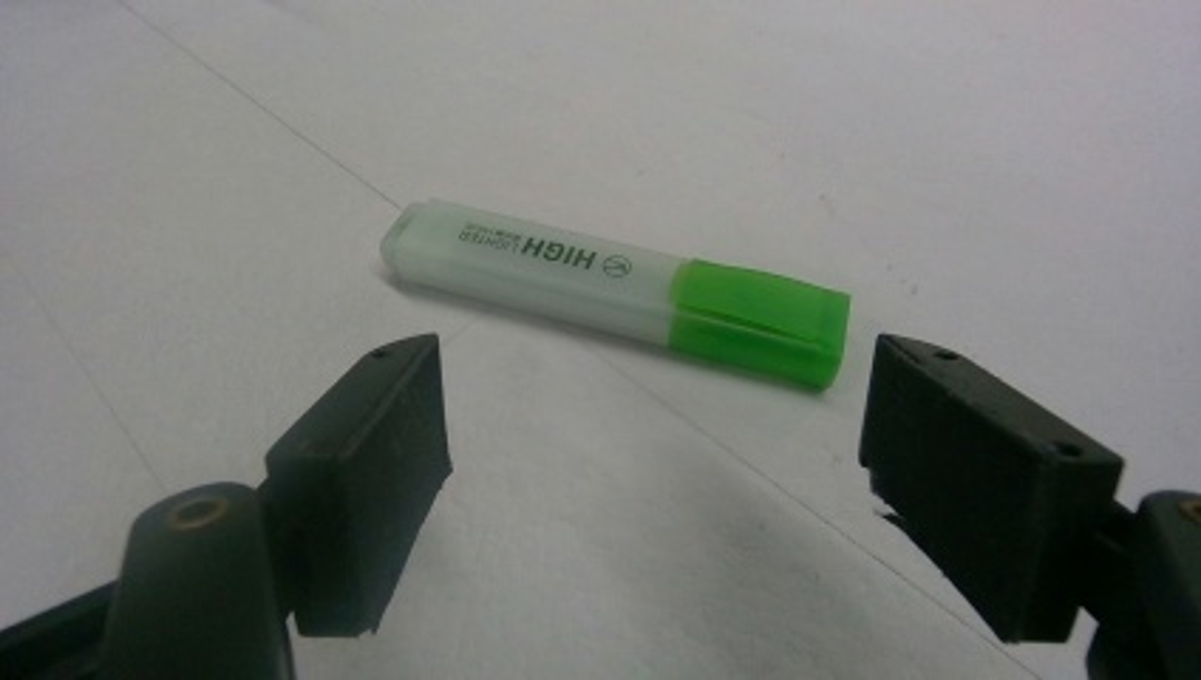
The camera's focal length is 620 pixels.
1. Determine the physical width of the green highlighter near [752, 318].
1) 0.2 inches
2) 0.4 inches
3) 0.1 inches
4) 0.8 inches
4)
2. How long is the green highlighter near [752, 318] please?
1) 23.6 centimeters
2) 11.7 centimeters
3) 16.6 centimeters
2)
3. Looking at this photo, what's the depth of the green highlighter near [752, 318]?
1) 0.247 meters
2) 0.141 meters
2)
